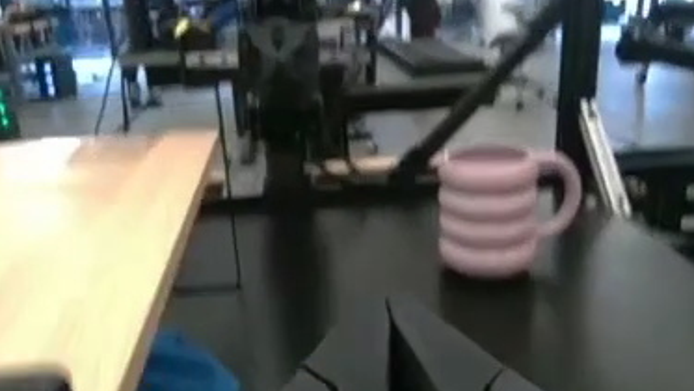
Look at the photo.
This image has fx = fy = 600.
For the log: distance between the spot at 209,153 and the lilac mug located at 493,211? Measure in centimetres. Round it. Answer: The spot at 209,153 and the lilac mug located at 493,211 sit about 24cm from each other.
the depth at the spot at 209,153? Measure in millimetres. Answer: The spot at 209,153 lies at roughly 433mm from the camera.
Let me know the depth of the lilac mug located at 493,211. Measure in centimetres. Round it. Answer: In this image, the depth of the lilac mug located at 493,211 is roughly 52cm.
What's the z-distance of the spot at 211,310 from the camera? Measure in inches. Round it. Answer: The spot at 211,310 appears at a camera distance of 20in.
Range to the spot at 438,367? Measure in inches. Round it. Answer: The range from the camera to the spot at 438,367 is 3in.
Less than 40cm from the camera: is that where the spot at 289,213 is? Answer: No.
